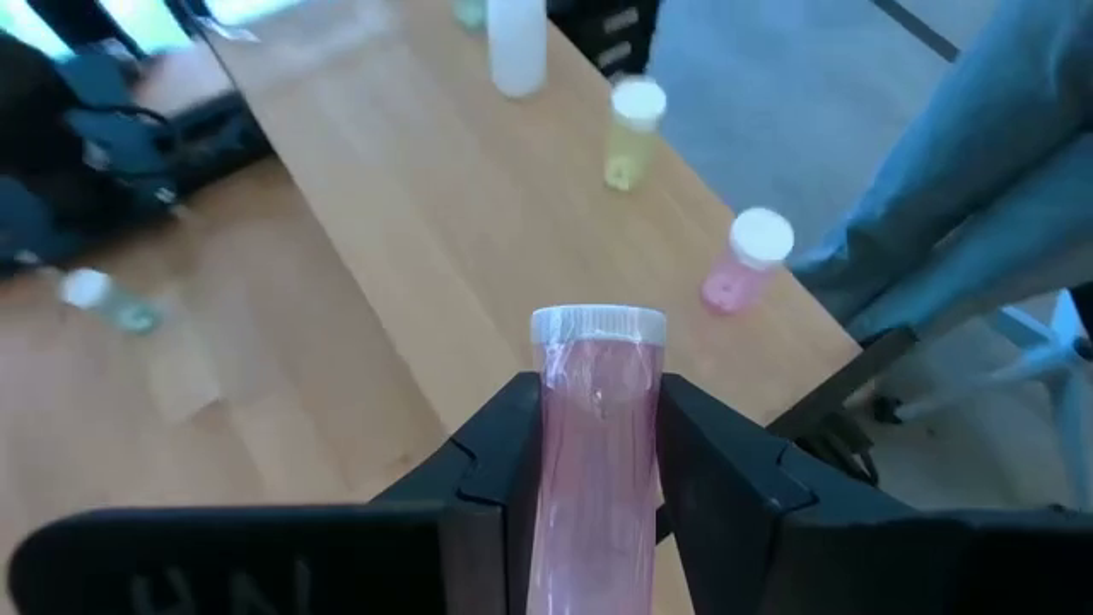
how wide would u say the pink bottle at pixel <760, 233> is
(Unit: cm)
2.2
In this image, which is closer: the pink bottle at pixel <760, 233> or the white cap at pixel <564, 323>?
white cap
